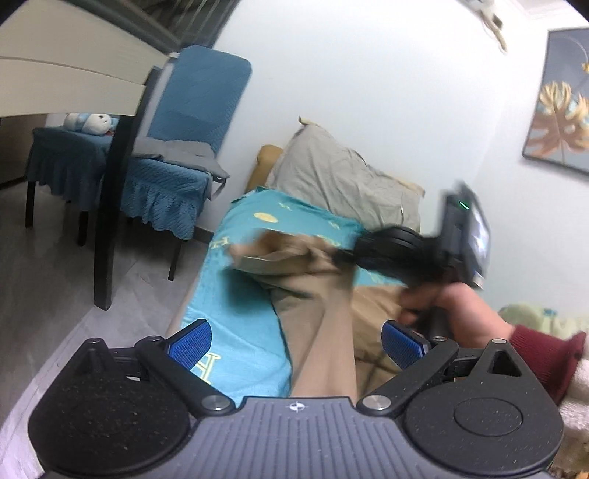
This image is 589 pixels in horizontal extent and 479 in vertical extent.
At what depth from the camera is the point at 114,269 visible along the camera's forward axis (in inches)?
35.44

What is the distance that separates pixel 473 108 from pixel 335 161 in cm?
90.9

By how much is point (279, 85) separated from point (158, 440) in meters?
1.39

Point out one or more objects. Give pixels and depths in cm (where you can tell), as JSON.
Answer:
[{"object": "blue-covered chair", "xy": [169, 186], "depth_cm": 87.7}, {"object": "turquoise sheet", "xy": [239, 306], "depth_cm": 38.1}, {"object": "grey pillow", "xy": [342, 184], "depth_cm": 112.1}, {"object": "tan garment", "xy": [324, 324]}, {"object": "dark table leg", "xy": [110, 221], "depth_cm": 63.9}]

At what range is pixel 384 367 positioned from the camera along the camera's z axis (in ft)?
1.18

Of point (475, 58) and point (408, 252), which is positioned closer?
point (408, 252)

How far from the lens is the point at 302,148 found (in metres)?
1.10

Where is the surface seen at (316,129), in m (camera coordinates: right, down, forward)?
(0.081, -0.558, 1.116)

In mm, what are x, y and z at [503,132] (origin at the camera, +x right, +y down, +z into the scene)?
(1159, -705, 1100)

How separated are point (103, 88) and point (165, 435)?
558mm

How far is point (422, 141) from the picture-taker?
3.970 ft

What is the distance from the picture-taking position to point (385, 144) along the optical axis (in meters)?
1.22

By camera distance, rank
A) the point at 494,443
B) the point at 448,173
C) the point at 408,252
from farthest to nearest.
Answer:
the point at 448,173
the point at 408,252
the point at 494,443

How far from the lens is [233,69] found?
1.07 meters

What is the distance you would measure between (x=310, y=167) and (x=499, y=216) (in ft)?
3.14

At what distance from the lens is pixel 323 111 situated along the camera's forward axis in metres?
1.18

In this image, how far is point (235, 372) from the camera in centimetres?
27.0

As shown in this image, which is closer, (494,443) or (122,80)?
(494,443)
